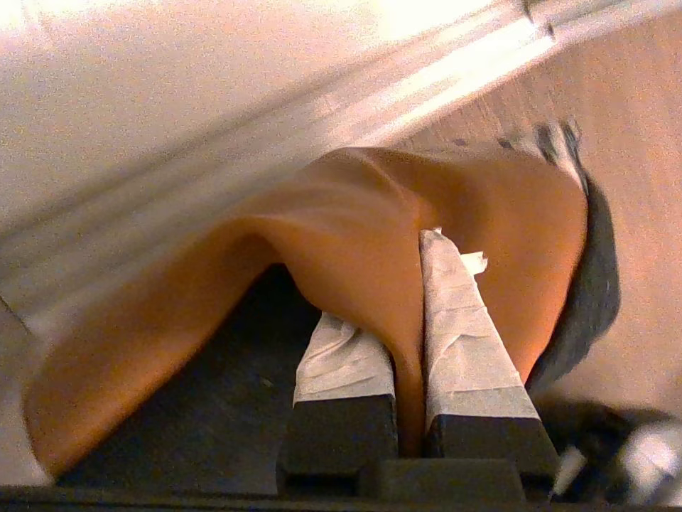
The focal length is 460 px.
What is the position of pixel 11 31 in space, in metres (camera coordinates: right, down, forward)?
(-0.305, -0.207, 0.432)

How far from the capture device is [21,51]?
43.7cm

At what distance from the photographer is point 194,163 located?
516 millimetres

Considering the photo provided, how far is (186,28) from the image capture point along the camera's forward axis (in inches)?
19.68

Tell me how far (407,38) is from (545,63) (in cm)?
40.0

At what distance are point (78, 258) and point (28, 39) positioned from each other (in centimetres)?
21.0

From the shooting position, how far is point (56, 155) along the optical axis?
1.489ft

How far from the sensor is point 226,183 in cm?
53.3

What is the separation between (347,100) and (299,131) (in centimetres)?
8.1

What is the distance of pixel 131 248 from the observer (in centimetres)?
48.9

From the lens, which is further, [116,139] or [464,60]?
[464,60]

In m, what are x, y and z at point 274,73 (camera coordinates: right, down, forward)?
(-0.078, -0.215, 0.548)

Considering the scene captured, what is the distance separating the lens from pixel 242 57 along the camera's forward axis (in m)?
0.530

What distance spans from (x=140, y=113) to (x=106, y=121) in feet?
0.112

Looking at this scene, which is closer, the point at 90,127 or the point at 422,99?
the point at 90,127

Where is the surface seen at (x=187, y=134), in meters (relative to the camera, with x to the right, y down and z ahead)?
(-0.167, -0.133, 0.507)

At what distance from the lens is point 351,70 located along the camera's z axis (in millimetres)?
594

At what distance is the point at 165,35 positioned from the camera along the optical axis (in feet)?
1.612

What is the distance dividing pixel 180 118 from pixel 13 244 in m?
0.205

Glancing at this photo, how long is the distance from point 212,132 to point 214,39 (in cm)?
10.2
